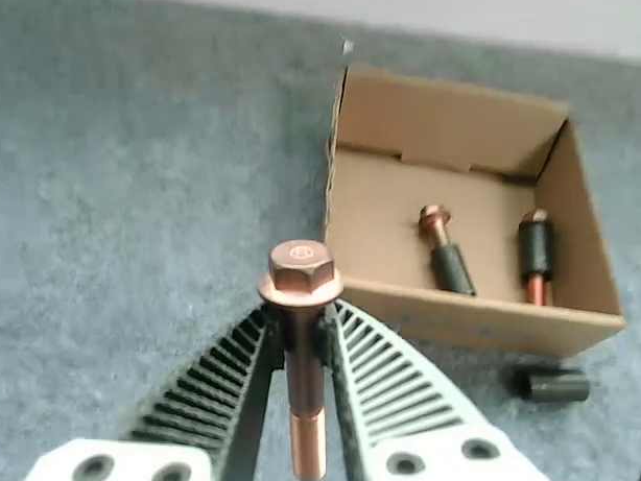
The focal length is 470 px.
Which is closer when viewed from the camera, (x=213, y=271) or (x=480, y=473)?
(x=480, y=473)

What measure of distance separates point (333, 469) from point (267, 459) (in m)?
0.03

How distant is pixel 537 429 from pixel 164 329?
0.20m

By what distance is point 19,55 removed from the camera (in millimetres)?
341

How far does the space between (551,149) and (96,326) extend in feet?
1.00

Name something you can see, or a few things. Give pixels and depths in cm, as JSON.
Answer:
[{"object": "cardboard box", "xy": [454, 109], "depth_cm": 30.8}, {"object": "copper bolt", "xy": [300, 272], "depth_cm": 10.5}]

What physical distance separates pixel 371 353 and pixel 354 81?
236 mm

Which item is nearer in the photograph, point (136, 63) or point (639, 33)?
point (136, 63)

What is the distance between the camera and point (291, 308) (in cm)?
10.8

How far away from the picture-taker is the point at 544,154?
32.5 cm

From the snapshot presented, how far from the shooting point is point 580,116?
15.36 inches

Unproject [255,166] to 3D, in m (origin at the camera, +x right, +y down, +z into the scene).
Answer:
(-0.044, -0.050, 0.318)

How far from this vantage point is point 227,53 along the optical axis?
372 millimetres

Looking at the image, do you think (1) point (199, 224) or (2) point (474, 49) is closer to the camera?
(1) point (199, 224)

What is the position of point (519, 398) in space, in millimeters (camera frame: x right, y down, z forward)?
(108, 86, 259)

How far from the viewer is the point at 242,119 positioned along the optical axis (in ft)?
1.11

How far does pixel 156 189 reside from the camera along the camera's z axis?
0.977ft

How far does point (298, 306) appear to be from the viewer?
10.7cm
